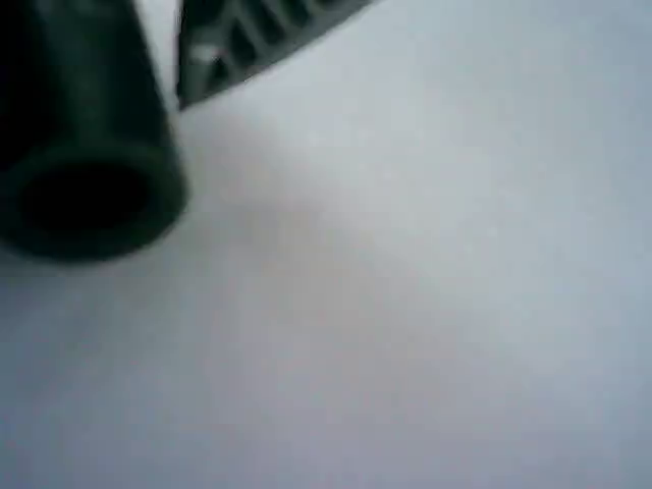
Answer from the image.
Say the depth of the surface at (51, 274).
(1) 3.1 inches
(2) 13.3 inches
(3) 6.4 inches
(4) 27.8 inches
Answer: 3
